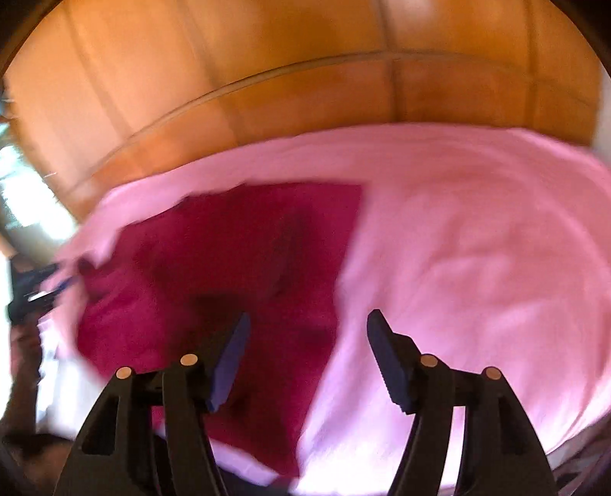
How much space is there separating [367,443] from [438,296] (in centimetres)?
13.1

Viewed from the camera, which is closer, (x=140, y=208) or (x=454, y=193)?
(x=454, y=193)

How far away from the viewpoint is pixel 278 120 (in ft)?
1.681

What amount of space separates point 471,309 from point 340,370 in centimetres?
11.9

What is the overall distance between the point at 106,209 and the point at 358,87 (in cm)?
89.2

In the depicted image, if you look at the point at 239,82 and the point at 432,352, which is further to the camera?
the point at 239,82

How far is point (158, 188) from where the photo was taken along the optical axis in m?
0.549

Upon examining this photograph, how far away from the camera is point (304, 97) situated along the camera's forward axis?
1.513 ft

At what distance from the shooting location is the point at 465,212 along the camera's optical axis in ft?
0.720

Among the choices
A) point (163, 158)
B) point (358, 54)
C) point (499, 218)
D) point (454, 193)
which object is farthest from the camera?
point (163, 158)

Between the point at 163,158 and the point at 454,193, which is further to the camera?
the point at 163,158

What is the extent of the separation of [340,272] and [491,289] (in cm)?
14.4

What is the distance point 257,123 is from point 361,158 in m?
0.321

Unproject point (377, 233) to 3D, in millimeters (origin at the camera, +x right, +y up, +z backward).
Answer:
(73, 15, -231)

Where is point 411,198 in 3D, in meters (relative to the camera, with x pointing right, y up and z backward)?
(0.122, 0.058, -0.253)

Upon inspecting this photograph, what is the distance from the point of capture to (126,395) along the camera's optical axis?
4.8cm

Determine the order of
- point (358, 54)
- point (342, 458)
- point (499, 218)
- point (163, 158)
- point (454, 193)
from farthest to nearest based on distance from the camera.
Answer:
point (163, 158), point (358, 54), point (454, 193), point (499, 218), point (342, 458)

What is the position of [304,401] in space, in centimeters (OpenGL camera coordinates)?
(-0.1, -11.5, -15.2)

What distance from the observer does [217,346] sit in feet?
0.267

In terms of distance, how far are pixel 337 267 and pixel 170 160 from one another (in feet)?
2.228

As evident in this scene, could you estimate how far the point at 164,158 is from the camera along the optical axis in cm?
62.0

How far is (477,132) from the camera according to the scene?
0.345 metres

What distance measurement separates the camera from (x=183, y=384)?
5.9cm
